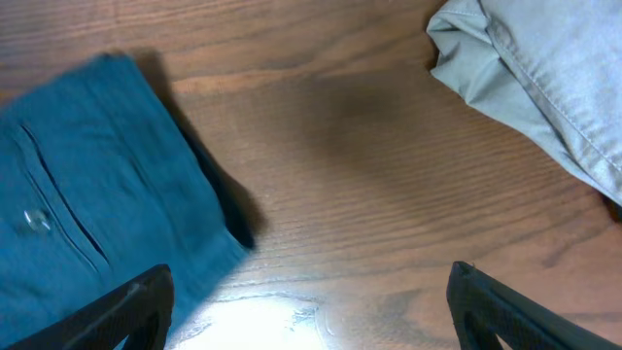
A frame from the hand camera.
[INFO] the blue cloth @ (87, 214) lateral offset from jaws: 17.1 centimeters to the left
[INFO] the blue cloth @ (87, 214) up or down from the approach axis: down
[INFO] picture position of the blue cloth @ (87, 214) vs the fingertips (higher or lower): higher
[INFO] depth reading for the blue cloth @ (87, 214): 24.2 centimeters
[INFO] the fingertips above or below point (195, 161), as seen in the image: below
